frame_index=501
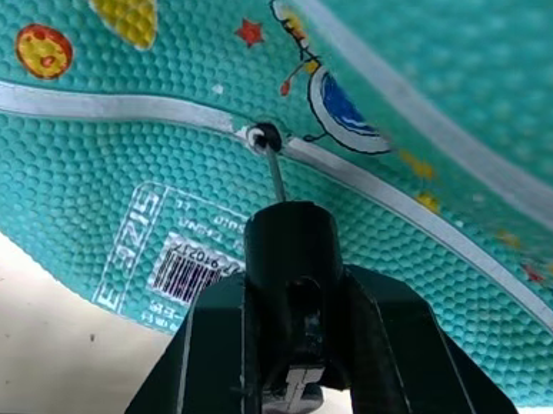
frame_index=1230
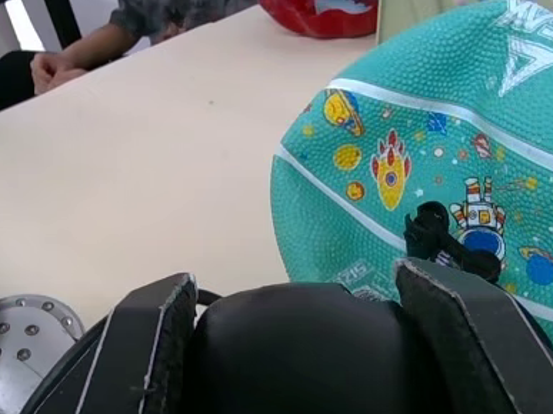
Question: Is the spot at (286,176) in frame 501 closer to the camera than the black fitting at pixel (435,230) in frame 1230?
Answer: yes

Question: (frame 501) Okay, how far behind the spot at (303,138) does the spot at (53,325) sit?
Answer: approx. 10.5cm

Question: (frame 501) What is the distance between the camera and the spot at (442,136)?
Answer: approx. 6.4cm

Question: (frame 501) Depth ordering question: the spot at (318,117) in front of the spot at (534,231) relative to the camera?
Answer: no

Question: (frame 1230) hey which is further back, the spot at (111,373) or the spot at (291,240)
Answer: the spot at (291,240)

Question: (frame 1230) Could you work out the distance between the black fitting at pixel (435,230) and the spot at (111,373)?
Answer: approx. 18.1cm

